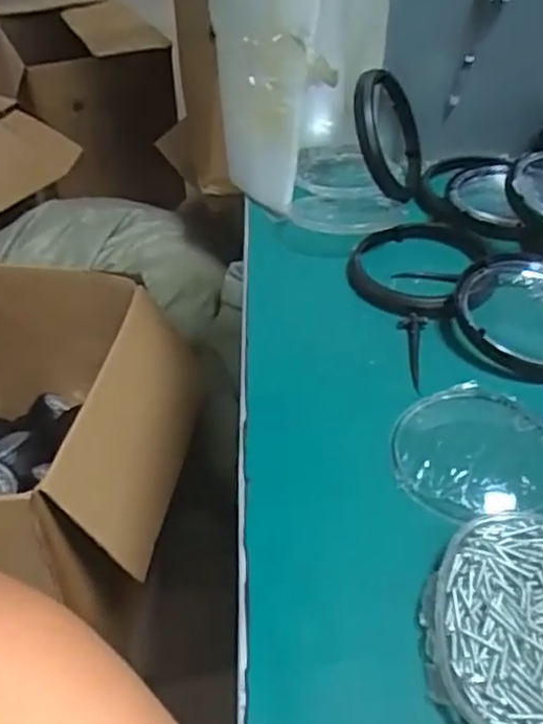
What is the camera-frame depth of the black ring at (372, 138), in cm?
77.6
